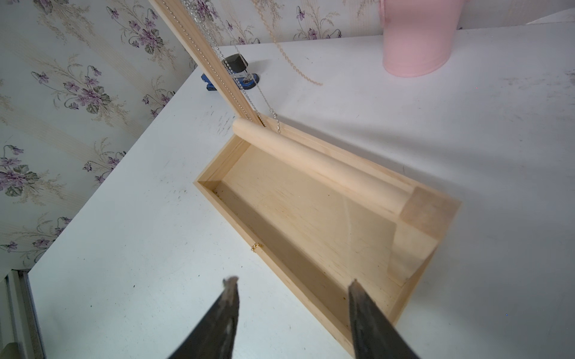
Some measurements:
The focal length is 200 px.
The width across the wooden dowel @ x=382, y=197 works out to 14 mm.
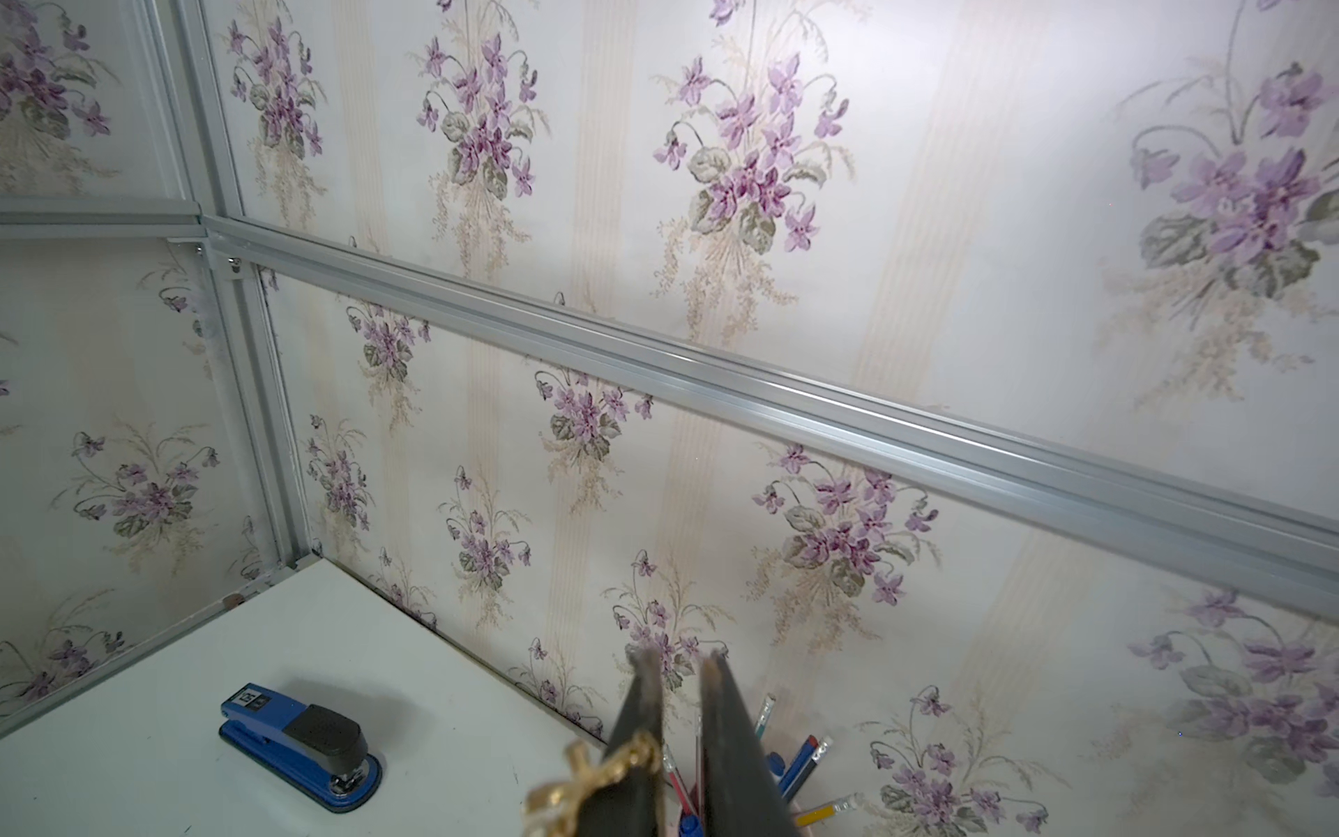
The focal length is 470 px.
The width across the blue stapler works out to 65 mm.
